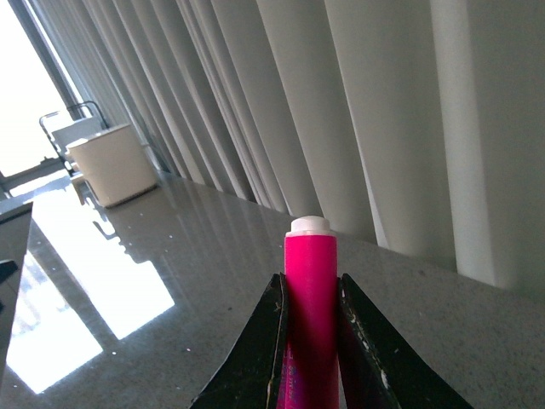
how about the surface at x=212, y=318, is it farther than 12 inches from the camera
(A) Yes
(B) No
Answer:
A
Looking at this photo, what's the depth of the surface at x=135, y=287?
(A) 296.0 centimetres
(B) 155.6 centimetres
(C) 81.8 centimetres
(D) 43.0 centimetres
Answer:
C
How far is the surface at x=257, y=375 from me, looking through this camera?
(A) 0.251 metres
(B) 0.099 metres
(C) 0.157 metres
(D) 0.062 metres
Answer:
D
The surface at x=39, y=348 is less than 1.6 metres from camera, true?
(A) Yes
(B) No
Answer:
A
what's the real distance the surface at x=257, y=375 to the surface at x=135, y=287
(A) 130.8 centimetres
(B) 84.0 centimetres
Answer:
B
